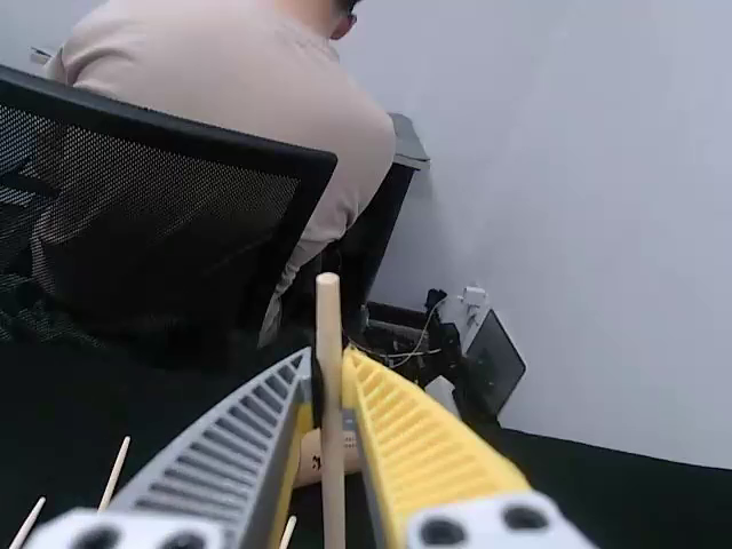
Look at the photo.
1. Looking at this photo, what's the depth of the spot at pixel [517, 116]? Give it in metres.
It's roughly 1.347 m from the lens.
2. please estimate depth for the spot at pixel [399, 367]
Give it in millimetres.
Looks like 1514 mm.
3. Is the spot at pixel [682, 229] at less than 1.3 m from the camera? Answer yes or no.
Yes.
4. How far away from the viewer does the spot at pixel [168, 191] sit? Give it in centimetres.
About 54.9 cm from the camera.
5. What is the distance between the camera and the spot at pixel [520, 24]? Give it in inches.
Depth: 50.0 in.
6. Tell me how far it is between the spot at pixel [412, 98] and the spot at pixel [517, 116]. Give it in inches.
About 11.4 in apart.
